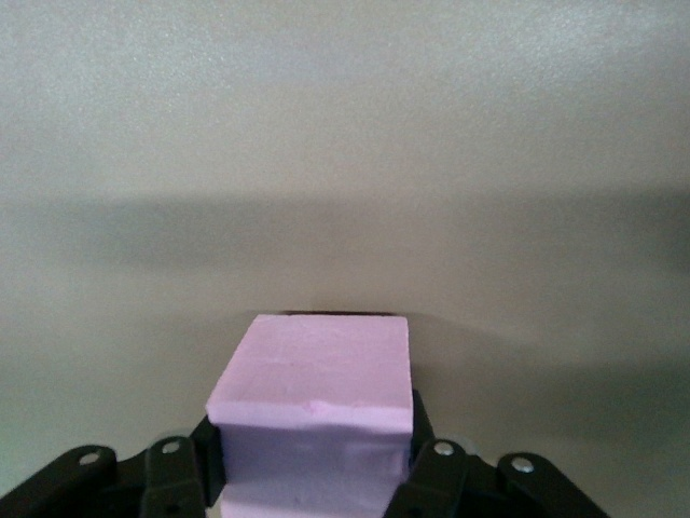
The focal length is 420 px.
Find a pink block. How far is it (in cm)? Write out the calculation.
Location: (309, 404)
Edges: (209, 416), (412, 416)
Size in pixels = 412 − 209 = 203 px
Actual size ≈ 5.9 cm
Distance from the camera = focal length × actual size / size in pixels = 420 × 5.9 / 203 = 12.2 cm
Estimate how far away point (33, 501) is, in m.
0.091
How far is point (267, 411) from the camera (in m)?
0.120
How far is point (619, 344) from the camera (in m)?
0.170
